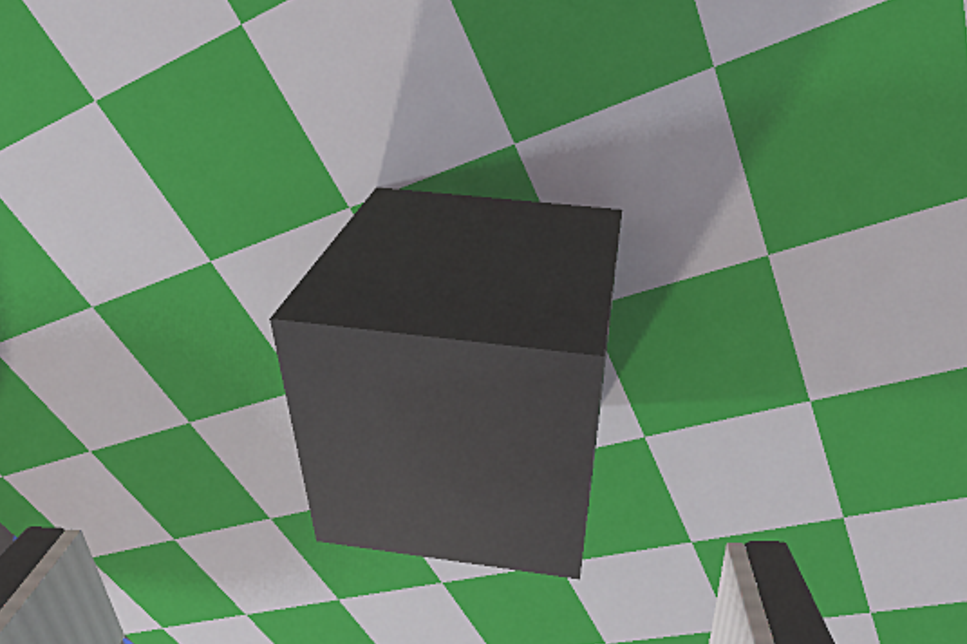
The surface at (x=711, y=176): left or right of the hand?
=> Right.
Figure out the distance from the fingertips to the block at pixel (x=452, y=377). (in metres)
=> Around 0.030 m.
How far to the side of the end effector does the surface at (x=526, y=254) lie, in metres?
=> Right 0.015 m.
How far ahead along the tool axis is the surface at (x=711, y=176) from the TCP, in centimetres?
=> Around 5.5 cm.
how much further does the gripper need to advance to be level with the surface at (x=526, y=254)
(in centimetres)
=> Around 3.9 cm.
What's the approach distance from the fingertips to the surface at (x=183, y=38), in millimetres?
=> Around 64 mm.
